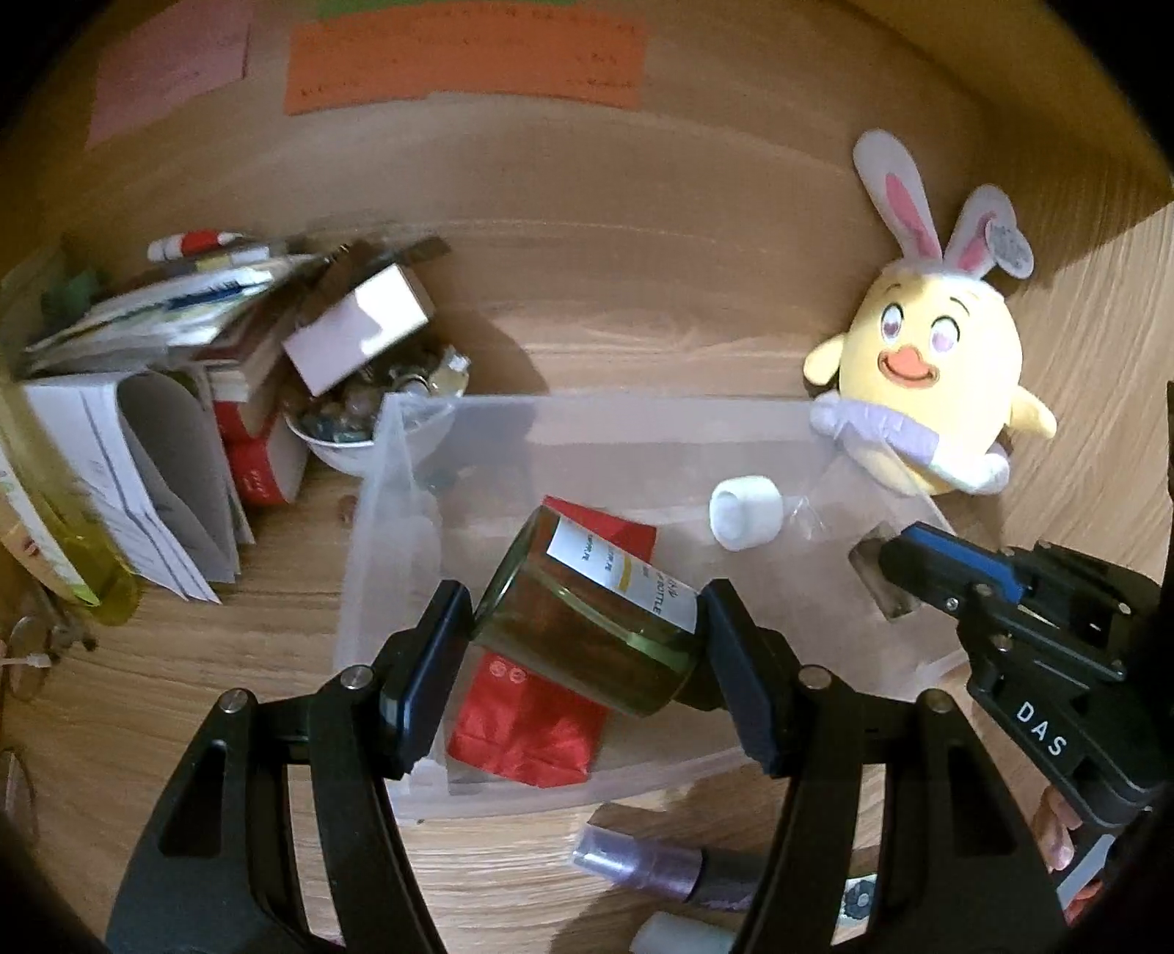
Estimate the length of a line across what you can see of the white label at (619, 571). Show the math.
Actual span ~ 4.1 cm
Opposite edges: (553, 534), (696, 615)
Span in the image = sqrt((696 - 553)**2 + (615 - 534)**2) = 164 px
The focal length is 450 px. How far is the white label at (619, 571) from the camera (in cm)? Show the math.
Distance = focal length * actual span / span in the image = 450 * 4.1 / 164 = 11.2 cm
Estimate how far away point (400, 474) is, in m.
0.177
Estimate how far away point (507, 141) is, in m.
0.204
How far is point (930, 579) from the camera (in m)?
0.122
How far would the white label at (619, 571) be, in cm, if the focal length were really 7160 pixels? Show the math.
Distance = focal length * actual span / span in the image = 7160 * 4.1 / 164 = 179.0 cm
